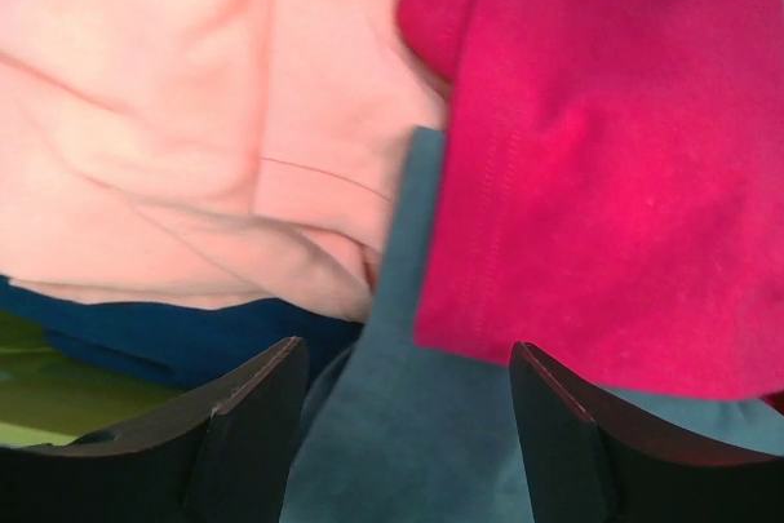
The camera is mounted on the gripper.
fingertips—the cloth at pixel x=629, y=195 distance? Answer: 87 millimeters.
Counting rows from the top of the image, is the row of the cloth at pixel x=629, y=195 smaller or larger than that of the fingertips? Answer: Smaller.
